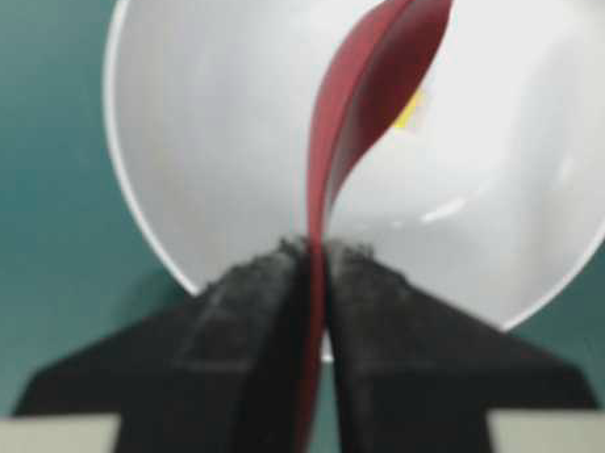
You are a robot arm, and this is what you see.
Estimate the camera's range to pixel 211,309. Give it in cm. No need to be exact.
Somewhere near 11 centimetres.
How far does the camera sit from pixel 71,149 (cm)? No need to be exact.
Pixel 71,149 sits about 32 centimetres away.
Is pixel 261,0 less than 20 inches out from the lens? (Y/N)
Y.
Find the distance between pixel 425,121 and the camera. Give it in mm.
That's 284 millimetres.
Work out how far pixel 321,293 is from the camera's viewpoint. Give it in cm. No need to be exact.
About 14 centimetres from the camera.
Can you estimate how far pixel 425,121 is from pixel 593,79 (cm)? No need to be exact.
The distance is about 6 centimetres.
